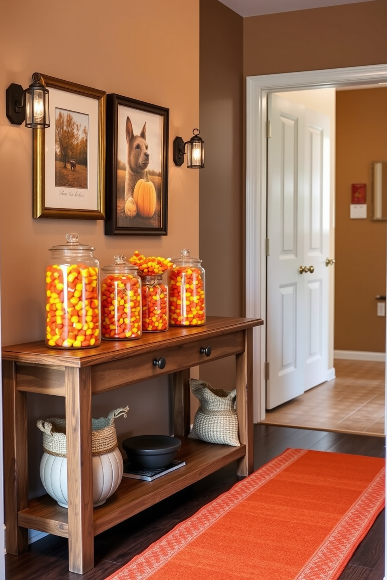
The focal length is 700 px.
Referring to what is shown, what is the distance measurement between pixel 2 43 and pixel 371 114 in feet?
17.0

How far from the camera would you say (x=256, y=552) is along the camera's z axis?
8.20 ft

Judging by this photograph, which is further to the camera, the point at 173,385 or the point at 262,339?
the point at 262,339

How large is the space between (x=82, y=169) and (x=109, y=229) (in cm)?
32

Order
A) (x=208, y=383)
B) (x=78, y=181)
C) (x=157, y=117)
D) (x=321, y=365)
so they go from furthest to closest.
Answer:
1. (x=321, y=365)
2. (x=208, y=383)
3. (x=157, y=117)
4. (x=78, y=181)

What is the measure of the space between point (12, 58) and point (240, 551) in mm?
1936

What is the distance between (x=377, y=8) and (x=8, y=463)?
11.0 ft

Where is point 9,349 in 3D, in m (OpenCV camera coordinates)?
(-0.64, 0.21, 2.44)

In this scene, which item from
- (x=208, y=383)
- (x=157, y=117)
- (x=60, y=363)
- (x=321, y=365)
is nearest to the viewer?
(x=60, y=363)

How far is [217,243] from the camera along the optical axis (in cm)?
426

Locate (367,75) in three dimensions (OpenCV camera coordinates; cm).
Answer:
(104, -129, 421)

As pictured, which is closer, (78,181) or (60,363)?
(60,363)

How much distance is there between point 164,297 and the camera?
2.98 m

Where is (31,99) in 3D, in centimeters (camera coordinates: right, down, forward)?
(-56, -66, 242)

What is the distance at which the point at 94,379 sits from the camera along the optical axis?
238 centimetres

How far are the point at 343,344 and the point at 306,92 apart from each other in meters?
2.86

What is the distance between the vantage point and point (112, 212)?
3041mm

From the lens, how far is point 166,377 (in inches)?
142

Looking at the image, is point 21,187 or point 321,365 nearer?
point 21,187

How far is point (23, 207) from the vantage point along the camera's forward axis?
257 cm

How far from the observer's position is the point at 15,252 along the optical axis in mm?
2553

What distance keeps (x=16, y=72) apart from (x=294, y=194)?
2.87 m

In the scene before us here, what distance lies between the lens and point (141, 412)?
336cm
